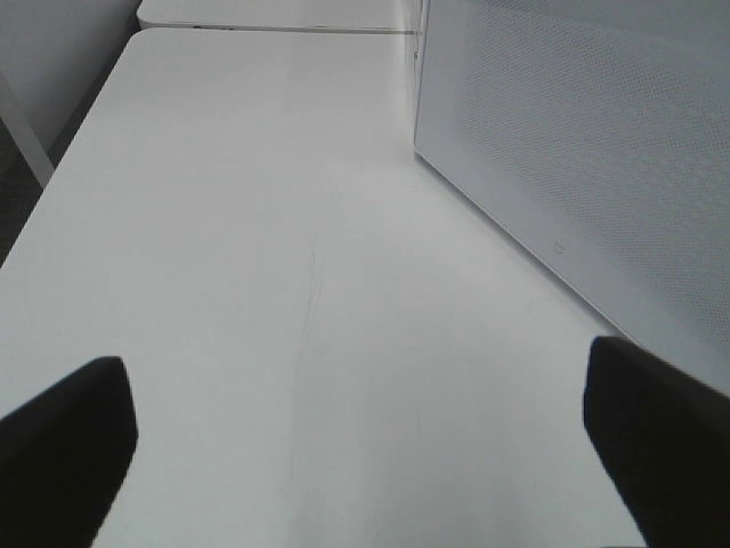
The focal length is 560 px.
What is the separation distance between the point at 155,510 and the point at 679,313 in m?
0.346

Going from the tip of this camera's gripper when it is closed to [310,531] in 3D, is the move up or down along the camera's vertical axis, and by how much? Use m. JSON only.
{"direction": "down", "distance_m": 0.134}

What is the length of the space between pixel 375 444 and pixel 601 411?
271 millimetres

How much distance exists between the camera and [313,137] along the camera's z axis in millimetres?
571

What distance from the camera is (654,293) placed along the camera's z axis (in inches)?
14.59

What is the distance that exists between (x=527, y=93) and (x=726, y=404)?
332 mm

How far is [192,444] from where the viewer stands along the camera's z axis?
36.8 cm

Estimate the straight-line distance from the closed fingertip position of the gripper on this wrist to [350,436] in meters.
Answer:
0.266

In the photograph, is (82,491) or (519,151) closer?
(82,491)

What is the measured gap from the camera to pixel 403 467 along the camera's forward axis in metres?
0.357

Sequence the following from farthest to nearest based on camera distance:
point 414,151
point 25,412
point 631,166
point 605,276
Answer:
point 414,151
point 605,276
point 631,166
point 25,412

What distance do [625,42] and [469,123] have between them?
157 millimetres

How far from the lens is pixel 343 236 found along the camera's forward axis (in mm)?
484

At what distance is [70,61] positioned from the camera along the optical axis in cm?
63.6

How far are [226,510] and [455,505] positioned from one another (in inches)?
5.44

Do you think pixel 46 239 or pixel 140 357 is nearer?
pixel 140 357

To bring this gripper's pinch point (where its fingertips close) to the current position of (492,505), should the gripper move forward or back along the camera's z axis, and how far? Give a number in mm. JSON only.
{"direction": "forward", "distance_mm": 222}

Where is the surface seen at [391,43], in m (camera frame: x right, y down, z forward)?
(0.035, -0.247, 0.681)

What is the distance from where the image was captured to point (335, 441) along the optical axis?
0.369 m

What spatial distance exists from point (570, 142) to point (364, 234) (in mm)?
185

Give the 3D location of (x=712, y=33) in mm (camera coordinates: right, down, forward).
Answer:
(167, -103, 271)

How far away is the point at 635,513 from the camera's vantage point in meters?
0.106

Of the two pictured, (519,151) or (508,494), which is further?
(519,151)

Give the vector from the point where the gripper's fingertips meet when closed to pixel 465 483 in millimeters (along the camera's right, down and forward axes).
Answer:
(64, 113, 230)

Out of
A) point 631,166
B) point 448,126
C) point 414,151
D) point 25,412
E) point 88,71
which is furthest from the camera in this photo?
point 88,71

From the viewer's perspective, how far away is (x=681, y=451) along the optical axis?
0.091m

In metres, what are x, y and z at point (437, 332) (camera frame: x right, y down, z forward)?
(0.056, 0.063, 0.421)
